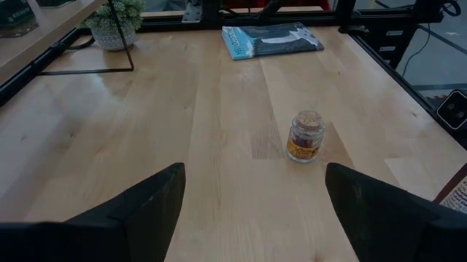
Which side should I shove the green-lidded spice jar at (18, 22) from, right or left, so it slides out of the frame across the more distant side edge?
a) left b) right
=> a) left
If a marble started at the green-lidded spice jar at (18, 22) and rolled straight toward the right edge of the photo, would it cross the photo's centre line?
a) no b) yes
=> b) yes
Which of the small cork-topped spice jar at (307, 129) or the green-lidded spice jar at (18, 22) would a wiper moving downward from the image's top border reach sooner?
a) the small cork-topped spice jar b) the green-lidded spice jar
=> b) the green-lidded spice jar
